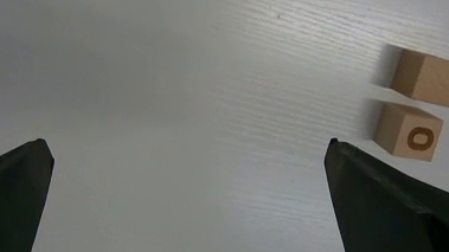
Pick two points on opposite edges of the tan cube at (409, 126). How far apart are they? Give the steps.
Physical span: about 3.4 cm
Opposite edges: (400, 156), (415, 108)
Apparent span = sqrt((415 - 400)^2 + (156 - 108)^2) = 50 px
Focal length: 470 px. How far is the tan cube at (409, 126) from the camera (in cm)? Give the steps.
Distance = focal length * physical span / apparent span = 470 * 3.4 / 50 = 32.0 cm
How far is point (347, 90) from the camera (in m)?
0.326
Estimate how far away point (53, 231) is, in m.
0.333
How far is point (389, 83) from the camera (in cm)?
32.8
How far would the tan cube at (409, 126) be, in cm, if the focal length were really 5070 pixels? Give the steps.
Distance = focal length * physical span / apparent span = 5070 * 3.4 / 50 = 344.8 cm
